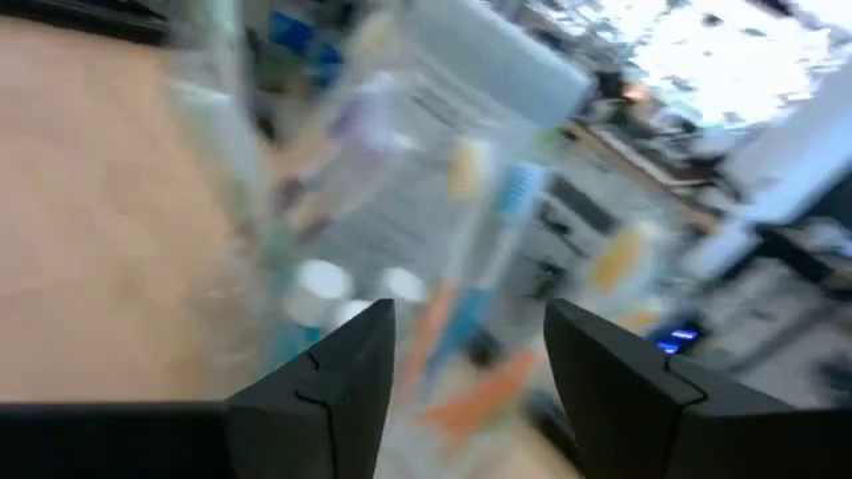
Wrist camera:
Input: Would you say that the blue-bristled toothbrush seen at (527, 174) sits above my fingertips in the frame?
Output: yes
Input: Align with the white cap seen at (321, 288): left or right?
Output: left
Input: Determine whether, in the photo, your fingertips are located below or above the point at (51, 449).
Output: above
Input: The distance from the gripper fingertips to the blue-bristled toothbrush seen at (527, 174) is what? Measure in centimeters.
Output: ~11.2 cm
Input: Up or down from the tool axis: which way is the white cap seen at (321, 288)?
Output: down
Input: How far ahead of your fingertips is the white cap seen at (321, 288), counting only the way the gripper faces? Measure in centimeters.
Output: ~6.1 cm
